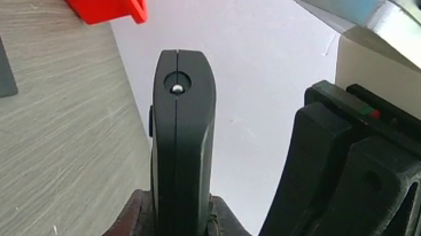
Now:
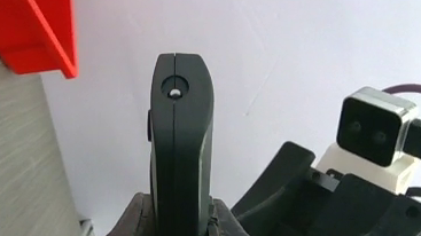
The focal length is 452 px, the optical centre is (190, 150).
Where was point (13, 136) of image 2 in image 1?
[89, 84]
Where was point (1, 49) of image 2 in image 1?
out of view
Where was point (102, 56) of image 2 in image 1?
[171, 6]
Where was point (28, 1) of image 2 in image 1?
out of view
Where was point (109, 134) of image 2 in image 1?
hidden
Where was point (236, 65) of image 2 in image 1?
hidden
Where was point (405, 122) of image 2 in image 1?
moved
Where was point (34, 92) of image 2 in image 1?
[107, 45]
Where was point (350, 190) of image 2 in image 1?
moved
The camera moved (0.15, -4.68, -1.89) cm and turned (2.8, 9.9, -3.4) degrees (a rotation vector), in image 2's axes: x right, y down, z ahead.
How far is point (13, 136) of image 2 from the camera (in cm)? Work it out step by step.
Same point in image 1: (89, 84)
Lens distortion: small
Corrected for the turn = (89, 84) rotated by (-2.8, -9.9, 3.4) degrees = (8, 95)
Shift in y = 95 - 136 = -41 px
Pixels from centre = 95 - 150 = -55 px
Depth = (focal length * move down - pixels from centre * move ahead) / shift = (452 * (-4.68) - (-55) * (-1.89)) / (-41) = (-2115.36 - 103.95) / (-41) = -2219.31 / (-41) = 54.1 cm
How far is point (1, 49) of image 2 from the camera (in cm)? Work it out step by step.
Same point in image 1: out of view, so can't triangulate
Estimated depth: about 51.4 cm
